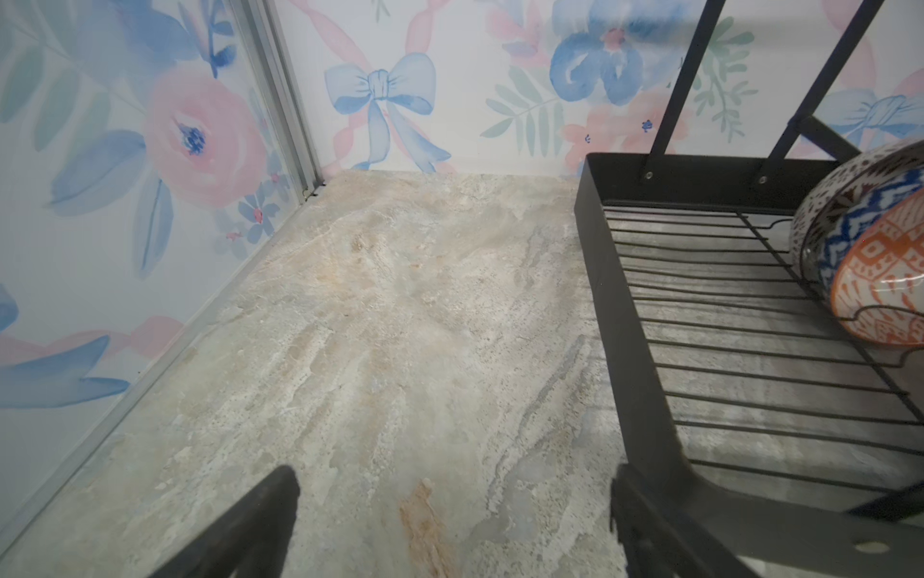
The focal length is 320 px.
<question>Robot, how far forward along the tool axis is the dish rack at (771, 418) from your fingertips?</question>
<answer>77 millimetres</answer>
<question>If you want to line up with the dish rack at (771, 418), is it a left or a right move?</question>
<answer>right</answer>
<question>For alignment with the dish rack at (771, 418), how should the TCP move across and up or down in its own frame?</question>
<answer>190 millimetres right and 58 millimetres down</answer>
